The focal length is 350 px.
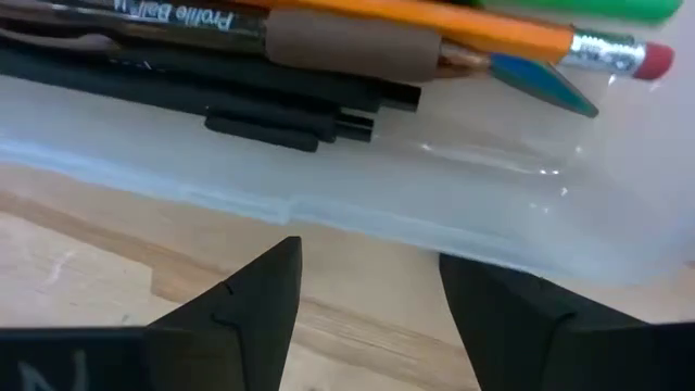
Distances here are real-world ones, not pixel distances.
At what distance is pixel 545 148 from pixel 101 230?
14.7 centimetres

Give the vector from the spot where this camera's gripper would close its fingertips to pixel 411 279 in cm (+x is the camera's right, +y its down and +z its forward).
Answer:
(1.0, 0.9, 0.6)

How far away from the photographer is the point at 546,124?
94mm

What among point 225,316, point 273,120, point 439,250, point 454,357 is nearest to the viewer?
point 225,316

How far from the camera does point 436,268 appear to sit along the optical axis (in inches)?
4.42

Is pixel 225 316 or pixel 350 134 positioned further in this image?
pixel 350 134

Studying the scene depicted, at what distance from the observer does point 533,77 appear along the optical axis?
0.273ft

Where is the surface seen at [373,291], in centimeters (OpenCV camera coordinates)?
(0.9, 3.3, 12.0)

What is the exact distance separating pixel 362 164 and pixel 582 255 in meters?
0.069

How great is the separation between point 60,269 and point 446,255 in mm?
144

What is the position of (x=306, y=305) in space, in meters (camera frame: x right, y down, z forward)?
(-0.014, 0.039, 0.125)

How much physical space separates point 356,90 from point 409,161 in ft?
0.087

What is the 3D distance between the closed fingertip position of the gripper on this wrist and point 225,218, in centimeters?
5.3

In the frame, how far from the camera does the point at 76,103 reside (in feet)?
0.325

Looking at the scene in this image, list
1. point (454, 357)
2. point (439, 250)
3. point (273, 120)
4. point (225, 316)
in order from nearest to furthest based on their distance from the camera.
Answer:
point (225, 316)
point (273, 120)
point (439, 250)
point (454, 357)

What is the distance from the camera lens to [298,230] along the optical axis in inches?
4.29

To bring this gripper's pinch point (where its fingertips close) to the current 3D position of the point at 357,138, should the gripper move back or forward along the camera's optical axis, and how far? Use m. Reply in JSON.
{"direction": "back", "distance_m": 0.022}

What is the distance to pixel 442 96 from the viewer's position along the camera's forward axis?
94 mm

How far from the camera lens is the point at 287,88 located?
0.264 feet

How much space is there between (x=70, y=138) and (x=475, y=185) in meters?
0.118

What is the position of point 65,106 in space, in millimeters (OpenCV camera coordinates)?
(-80, -25, 100)

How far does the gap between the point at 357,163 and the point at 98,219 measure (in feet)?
0.317

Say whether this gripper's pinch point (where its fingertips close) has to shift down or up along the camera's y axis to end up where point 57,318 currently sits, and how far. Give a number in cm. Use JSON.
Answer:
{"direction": "down", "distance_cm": 3.2}

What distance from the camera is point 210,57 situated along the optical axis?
3.09 inches

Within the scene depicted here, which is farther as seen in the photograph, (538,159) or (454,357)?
(454,357)

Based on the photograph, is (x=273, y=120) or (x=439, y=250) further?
(x=439, y=250)

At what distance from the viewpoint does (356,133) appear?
0.280 ft
